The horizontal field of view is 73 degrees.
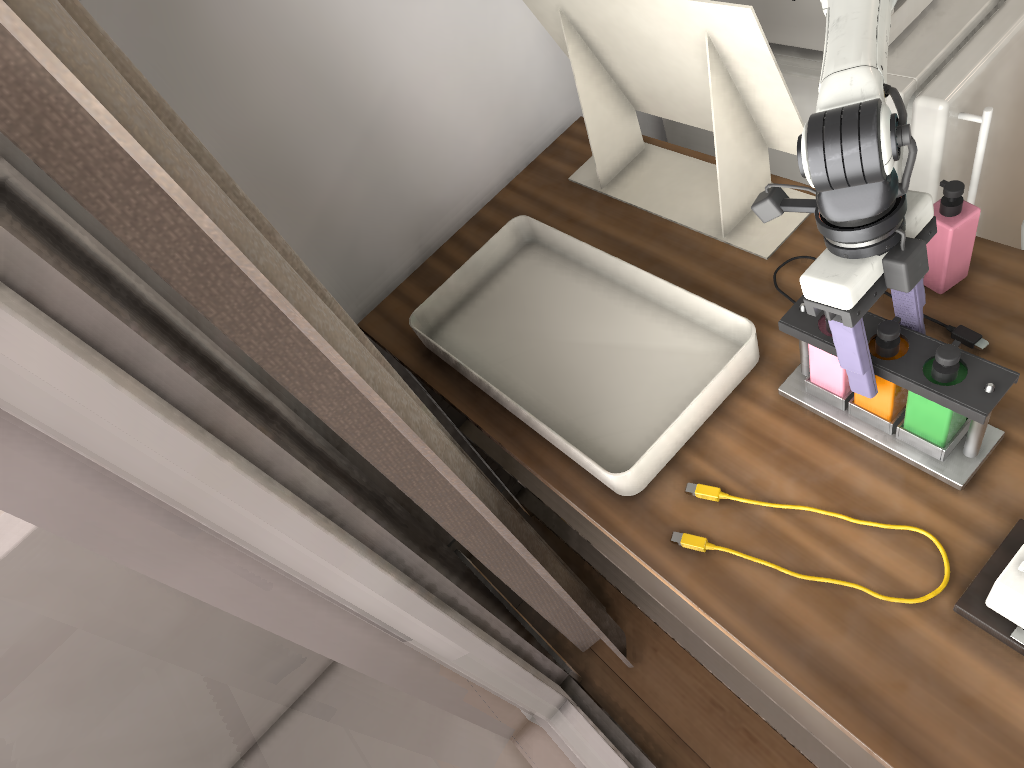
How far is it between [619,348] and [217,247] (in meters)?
0.557

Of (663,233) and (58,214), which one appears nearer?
(58,214)

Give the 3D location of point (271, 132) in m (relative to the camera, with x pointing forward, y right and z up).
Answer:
(1.012, -0.353, 0.370)

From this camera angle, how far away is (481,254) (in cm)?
114.3

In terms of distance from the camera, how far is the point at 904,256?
1.903ft

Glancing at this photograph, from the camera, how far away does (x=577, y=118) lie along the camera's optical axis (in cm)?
137.6

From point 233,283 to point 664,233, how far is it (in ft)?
2.221

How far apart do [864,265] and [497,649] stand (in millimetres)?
814

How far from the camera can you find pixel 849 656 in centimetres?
67.5

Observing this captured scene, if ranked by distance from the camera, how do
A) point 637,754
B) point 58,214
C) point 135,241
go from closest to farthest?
point 135,241 < point 58,214 < point 637,754

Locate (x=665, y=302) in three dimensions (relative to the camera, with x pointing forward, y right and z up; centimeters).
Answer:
(99.6, 22.2, 11.8)

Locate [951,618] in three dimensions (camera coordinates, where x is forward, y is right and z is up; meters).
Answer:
(0.662, 0.422, -0.225)

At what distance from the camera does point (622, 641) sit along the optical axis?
1506 millimetres

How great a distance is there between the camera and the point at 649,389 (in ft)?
3.050

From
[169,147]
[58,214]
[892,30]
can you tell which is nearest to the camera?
[169,147]

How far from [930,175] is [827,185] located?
0.709 meters

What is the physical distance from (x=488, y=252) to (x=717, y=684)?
3.341ft

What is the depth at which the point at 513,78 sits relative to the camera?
123.6 centimetres

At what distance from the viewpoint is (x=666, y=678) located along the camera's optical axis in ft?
4.893

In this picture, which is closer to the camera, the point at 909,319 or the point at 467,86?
the point at 909,319

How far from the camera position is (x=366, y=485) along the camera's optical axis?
123.8 centimetres

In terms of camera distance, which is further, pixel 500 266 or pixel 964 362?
pixel 500 266

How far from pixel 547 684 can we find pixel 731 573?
67.3 centimetres
